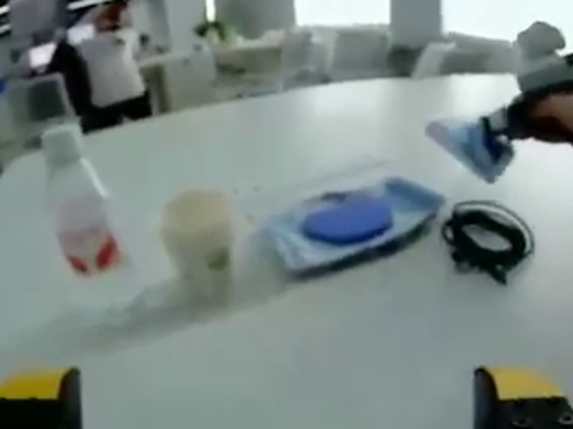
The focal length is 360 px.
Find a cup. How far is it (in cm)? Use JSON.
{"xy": [199, 233], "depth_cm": 28.5}
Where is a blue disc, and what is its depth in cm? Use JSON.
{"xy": [350, 221], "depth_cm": 39.8}
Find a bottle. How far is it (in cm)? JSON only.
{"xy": [85, 236], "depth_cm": 24.7}
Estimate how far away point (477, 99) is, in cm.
96.2
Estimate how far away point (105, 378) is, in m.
0.245
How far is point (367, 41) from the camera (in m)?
2.221
